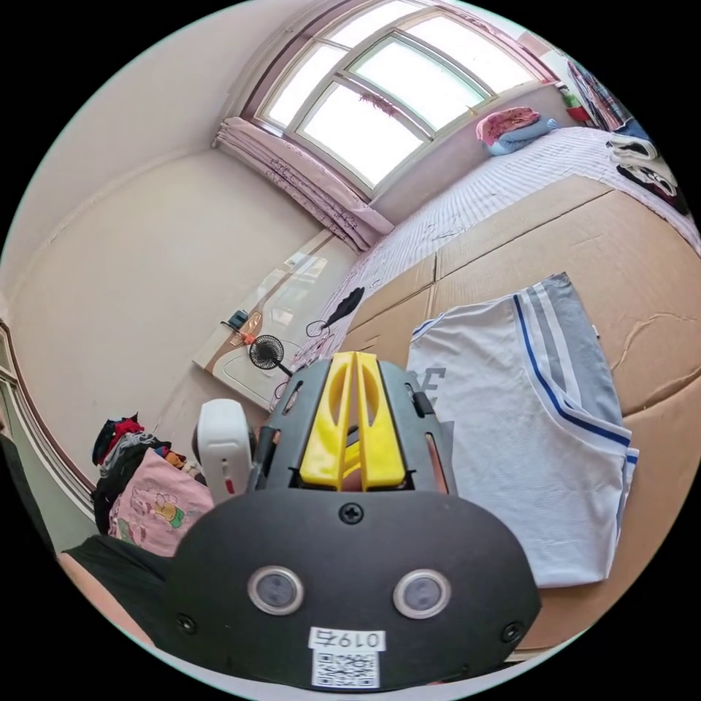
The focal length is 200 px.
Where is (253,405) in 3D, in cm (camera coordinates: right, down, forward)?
(-88.1, 43.1, 165.1)

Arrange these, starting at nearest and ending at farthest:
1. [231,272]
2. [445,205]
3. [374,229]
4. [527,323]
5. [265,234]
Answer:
[527,323], [445,205], [231,272], [265,234], [374,229]

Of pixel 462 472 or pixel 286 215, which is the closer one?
pixel 462 472

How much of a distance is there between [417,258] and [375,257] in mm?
1102

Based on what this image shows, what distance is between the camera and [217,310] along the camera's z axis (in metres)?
1.700

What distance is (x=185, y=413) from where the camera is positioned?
1.349m

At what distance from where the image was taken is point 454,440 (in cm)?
32.1

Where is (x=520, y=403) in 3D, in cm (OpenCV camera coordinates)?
(26.5, 7.4, 25.6)

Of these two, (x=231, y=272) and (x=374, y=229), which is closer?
(x=231, y=272)

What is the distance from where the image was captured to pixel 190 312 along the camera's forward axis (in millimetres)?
1545

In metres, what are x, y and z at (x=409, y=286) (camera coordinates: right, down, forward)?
(0.272, -0.338, 0.938)

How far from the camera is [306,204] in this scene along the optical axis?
2.634 metres

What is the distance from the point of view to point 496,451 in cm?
25.0

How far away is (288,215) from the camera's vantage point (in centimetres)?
252.7

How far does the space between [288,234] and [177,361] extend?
2101 mm

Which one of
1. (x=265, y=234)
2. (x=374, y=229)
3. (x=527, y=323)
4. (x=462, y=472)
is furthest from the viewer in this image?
(x=374, y=229)

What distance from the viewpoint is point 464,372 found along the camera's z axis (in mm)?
392

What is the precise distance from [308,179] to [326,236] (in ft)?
3.174

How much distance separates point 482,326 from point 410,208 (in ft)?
9.204

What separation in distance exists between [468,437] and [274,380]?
1.630 metres

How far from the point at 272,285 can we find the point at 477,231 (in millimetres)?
1951

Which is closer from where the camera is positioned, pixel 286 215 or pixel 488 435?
pixel 488 435

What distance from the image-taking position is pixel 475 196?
1.074 meters
